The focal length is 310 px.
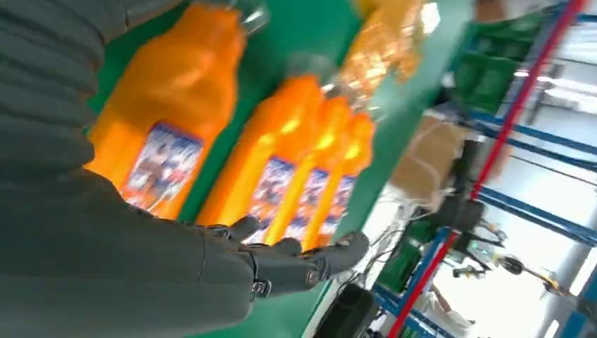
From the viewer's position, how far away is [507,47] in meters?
2.57

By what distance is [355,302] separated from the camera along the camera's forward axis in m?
1.13

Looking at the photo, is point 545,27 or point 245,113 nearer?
point 245,113

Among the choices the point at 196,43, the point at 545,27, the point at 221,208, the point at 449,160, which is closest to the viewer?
the point at 196,43

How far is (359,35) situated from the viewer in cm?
44.0

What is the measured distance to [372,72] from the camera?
0.50 m

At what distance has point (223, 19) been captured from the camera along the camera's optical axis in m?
0.23

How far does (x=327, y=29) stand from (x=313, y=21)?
0.104ft

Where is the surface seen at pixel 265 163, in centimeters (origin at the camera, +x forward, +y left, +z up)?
(33.4, 3.7, 0.8)

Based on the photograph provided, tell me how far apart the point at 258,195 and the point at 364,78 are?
27.8 cm

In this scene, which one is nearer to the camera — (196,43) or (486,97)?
(196,43)

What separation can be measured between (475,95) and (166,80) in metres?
2.91

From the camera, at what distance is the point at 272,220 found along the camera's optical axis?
37.8 centimetres

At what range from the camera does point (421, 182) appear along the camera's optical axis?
833 millimetres

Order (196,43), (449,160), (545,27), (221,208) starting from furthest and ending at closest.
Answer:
1. (545,27)
2. (449,160)
3. (221,208)
4. (196,43)

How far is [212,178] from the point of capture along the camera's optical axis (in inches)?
13.79

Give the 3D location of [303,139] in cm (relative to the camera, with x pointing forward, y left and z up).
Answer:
(34.7, -0.5, 3.7)

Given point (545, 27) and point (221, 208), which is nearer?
point (221, 208)

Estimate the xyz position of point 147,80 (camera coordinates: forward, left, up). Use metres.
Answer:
(0.214, 0.107, 0.064)

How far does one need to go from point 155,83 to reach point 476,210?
1665mm

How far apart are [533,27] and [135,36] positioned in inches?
127.09

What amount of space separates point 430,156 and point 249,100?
64.9 cm

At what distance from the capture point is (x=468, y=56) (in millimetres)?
2636
